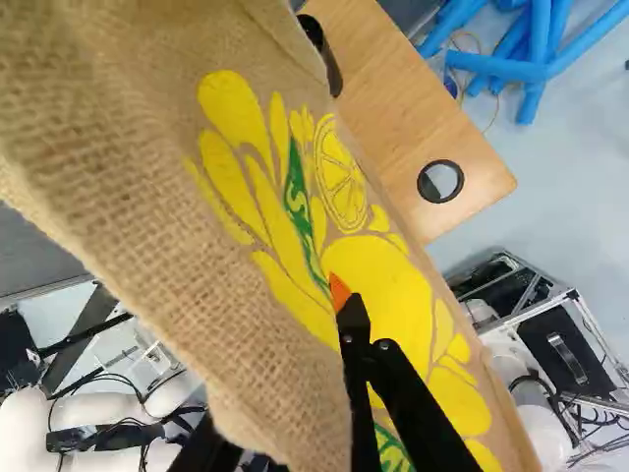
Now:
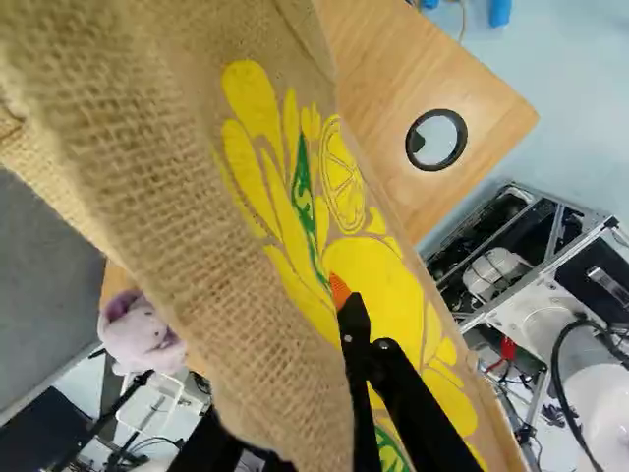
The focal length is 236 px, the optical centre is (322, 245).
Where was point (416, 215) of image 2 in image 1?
[412, 233]
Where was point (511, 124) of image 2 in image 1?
[495, 185]
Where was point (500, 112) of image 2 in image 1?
[489, 174]
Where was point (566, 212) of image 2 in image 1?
[540, 281]
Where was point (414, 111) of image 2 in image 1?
[426, 158]
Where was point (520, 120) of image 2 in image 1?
[502, 184]
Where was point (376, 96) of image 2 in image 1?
[406, 140]
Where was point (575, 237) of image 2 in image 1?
[541, 300]
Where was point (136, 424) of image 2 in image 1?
[104, 361]
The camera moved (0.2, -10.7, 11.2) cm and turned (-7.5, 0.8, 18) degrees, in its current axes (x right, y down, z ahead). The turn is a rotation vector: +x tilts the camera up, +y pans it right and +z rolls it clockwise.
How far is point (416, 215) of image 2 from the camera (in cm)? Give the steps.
Same point in image 1: (412, 233)
Lens distortion: small
Corrected for the turn = (412, 233) rotated by (7.5, -0.8, -18) degrees = (397, 175)
Parallax in y = 175 - 215 = -40 px
Pixels from centre = 175 - 245 = -70 px
Depth = (focal length * move down - pixels from centre * move ahead) / parallax = (236 * (-10.7) - (-70) * 11.2) / (-40) = (-2525.2 - (-784)) / (-40) = -1741.2 / (-40) = 43.5 cm
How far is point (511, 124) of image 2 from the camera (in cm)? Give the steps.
Same point in image 1: (495, 185)
Lens distortion: small
Corrected for the turn = (495, 185) rotated by (7.5, -0.8, -18) degrees = (467, 98)
Parallax in x = 467 - 511 = -44 px
Pixels from centre = 467 - 322 = 145 px
Depth = (focal length * move right - pixels from centre * move ahead) / parallax = (236 * 0.2 - 145 * 11.2) / (-44) = (47.2 - 1624) / (-44) = -1576.8 / (-44) = 35.8 cm
